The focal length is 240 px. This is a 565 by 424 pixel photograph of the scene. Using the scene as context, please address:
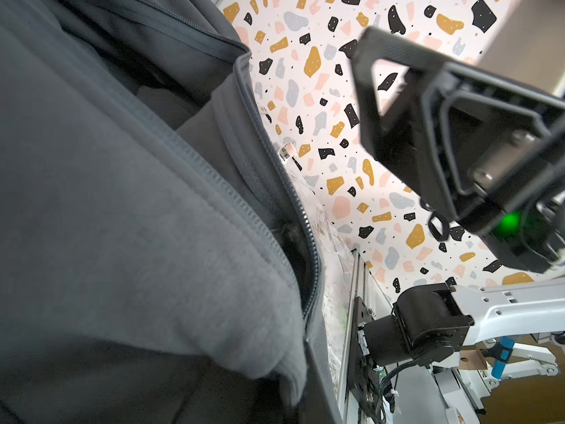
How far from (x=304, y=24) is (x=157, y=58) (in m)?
0.55

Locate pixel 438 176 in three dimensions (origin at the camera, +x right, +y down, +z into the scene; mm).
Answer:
(74, -15, 111)

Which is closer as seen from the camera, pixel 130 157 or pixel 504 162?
pixel 130 157

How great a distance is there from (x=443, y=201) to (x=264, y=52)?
0.67 m

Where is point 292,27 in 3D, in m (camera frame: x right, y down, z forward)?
(0.026, -0.432, 0.619)

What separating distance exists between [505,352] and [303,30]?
3.380ft

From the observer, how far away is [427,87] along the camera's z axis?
0.278 ft

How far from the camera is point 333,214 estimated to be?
692 mm

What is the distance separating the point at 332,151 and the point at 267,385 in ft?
2.10

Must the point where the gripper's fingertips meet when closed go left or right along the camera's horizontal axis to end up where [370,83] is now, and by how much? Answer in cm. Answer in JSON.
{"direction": "right", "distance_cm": 4.4}

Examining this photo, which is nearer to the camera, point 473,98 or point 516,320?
point 473,98

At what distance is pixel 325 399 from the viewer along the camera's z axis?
0.06 meters

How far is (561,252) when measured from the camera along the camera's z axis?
177 mm

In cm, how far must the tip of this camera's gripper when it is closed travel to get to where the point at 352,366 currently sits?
28.4

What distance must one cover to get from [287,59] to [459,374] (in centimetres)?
103.1

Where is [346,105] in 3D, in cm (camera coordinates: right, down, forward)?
(16.8, -25.4, 62.3)

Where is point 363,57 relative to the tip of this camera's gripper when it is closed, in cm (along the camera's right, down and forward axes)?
(3.6, -12.1, 2.0)

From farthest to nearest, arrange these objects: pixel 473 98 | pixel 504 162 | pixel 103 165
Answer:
pixel 504 162, pixel 473 98, pixel 103 165

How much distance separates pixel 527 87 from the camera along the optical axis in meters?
0.10

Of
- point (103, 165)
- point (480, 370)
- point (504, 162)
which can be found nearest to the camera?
point (103, 165)

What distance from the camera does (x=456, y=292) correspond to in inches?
12.92

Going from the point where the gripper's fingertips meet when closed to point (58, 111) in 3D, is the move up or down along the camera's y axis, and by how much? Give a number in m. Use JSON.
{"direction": "up", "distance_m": 0.077}

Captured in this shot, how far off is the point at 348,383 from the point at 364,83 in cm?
32.4

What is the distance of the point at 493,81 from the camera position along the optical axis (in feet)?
0.30

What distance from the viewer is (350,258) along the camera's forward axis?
58.8cm

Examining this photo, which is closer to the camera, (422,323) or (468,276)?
(422,323)

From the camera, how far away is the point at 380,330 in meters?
0.36
